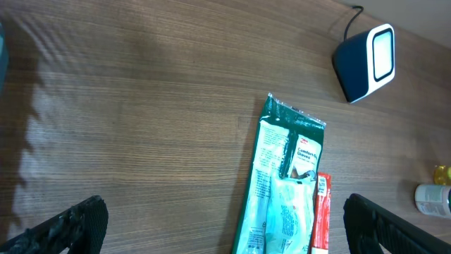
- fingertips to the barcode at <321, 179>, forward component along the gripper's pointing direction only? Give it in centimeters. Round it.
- About 24 centimeters along the axis.
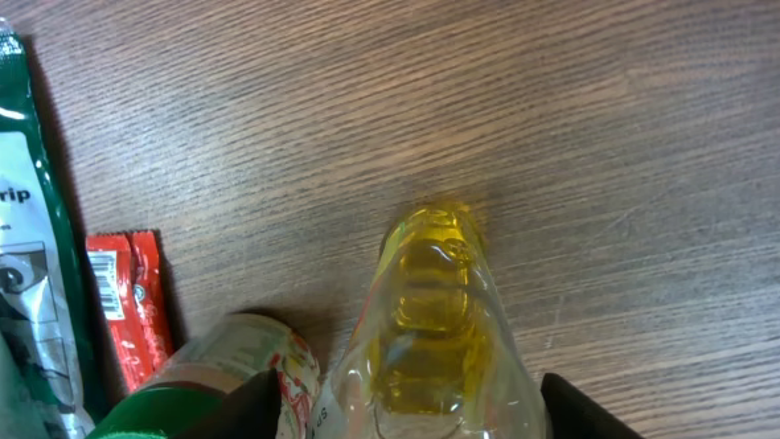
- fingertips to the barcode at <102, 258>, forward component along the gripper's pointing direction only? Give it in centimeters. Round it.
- About 10 centimeters along the axis.
